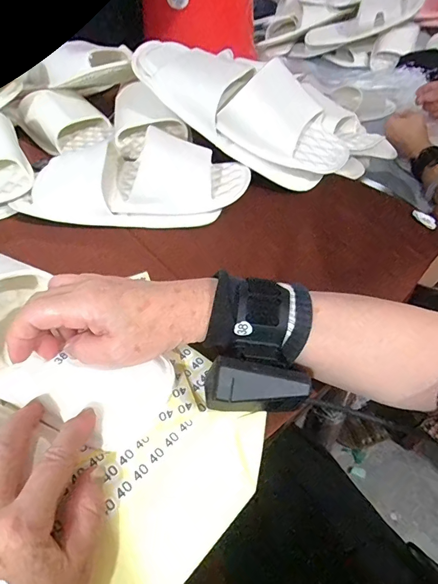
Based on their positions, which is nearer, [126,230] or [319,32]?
[126,230]

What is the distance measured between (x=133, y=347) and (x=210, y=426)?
78 millimetres

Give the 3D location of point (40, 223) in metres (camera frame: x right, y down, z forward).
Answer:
(-0.196, -0.076, 0.441)

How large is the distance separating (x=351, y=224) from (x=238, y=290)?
8.33 inches

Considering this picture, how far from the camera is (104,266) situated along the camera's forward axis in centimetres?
39.7

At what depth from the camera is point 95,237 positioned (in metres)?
0.421

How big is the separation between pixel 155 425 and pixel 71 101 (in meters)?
0.487

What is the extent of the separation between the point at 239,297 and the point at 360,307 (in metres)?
0.093

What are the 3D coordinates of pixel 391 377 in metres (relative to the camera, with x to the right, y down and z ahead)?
(0.123, 0.061, 0.285)

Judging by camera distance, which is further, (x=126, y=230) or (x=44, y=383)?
(x=126, y=230)

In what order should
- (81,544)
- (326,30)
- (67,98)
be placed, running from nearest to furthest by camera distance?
(81,544)
(67,98)
(326,30)

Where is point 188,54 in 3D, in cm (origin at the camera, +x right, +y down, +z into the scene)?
(-3.9, -30.3, 51.2)

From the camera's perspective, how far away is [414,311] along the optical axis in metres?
0.301

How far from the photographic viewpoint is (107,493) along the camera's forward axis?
0.824 feet

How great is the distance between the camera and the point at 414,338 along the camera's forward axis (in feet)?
0.924

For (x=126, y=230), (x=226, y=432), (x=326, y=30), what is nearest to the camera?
(x=226, y=432)

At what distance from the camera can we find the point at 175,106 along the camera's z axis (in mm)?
472

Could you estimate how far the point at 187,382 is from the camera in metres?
0.298

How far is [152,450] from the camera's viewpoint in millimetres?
268

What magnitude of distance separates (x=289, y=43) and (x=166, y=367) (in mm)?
1126

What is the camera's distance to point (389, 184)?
668 mm

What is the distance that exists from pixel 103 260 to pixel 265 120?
0.246 m
